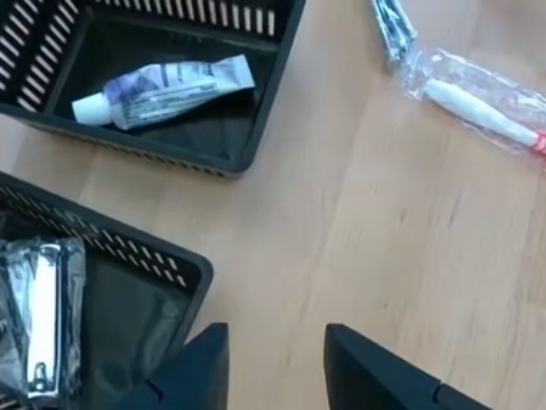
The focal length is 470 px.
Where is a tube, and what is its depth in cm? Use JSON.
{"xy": [156, 93], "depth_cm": 25.1}
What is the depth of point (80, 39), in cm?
28.1
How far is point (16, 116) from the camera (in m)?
0.222
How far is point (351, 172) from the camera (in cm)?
24.7
